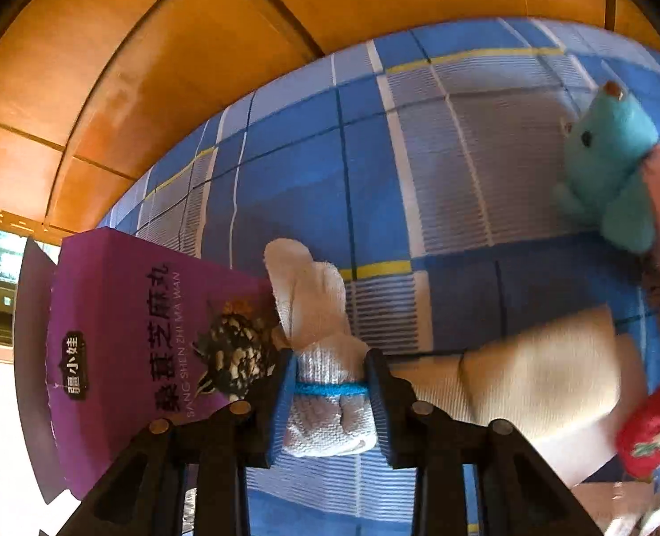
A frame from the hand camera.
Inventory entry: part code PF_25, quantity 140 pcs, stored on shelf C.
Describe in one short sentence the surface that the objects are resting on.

The objects are resting on a blue plaid cloth with white and yellow stripes.

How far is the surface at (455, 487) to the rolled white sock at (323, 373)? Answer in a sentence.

Taking depth into account, the surface at (455, 487) and the rolled white sock at (323, 373) are 7.0 centimeters apart.

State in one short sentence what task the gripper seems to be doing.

The gripper seems to be grasping or placing a bundled white knit item.

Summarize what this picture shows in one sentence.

A black two-jawed gripper is positioned around a white knit bundle with a blue band, with a purple box, a beige folded item and a blue toy animal nearby on a plaid cloth.

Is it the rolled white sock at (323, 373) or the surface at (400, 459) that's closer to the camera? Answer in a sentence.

From the camera's viewpoint, the closer of the rolled white sock at (323, 373) and the surface at (400, 459) is the surface at (400, 459).

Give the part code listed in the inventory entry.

PF_25

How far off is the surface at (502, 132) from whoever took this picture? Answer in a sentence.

The surface at (502, 132) lies at roughly 12.2 centimeters from the camera.

